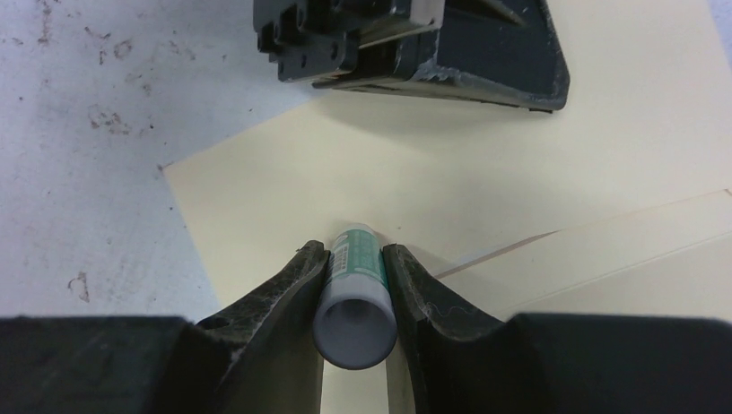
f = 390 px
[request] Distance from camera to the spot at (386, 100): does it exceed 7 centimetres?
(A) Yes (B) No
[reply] (A)
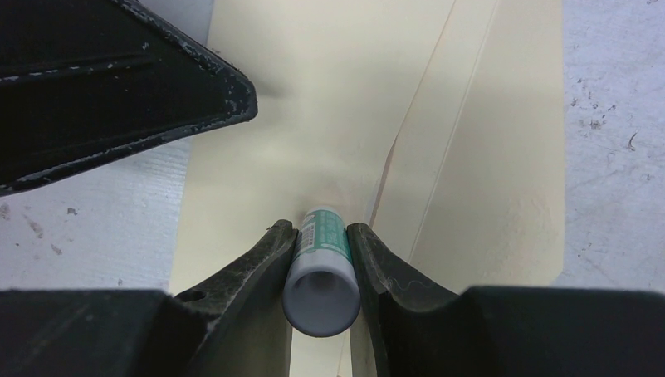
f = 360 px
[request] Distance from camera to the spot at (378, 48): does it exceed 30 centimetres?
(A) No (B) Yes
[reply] (A)
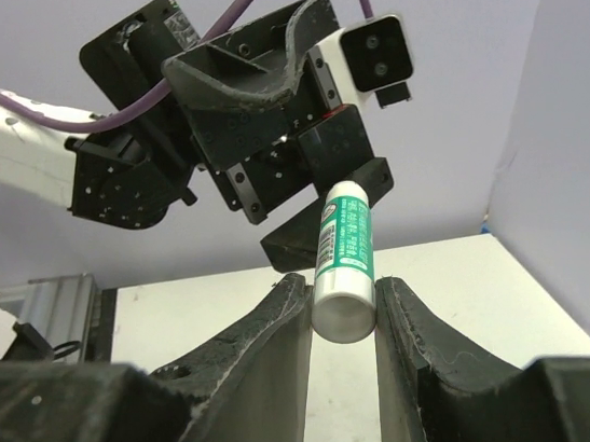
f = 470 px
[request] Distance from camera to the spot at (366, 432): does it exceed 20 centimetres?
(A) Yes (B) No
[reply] (A)
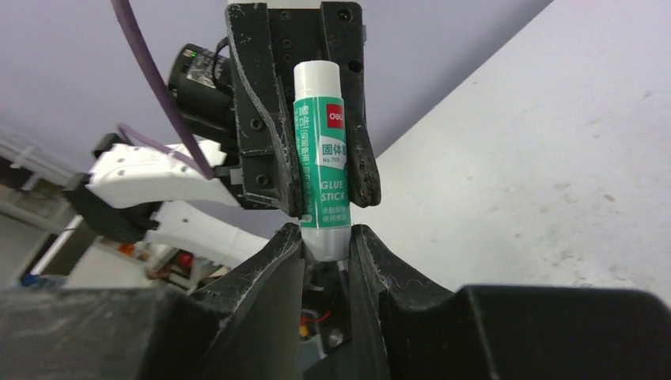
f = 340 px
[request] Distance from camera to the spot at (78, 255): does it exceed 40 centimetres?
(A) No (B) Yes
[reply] (B)
